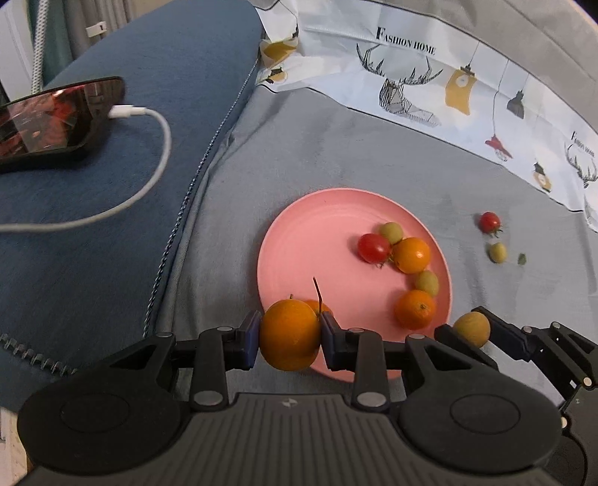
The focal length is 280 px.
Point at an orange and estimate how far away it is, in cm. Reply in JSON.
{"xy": [289, 336], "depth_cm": 12.8}
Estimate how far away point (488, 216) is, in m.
0.320
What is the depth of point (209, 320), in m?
0.222
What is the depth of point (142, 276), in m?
0.187
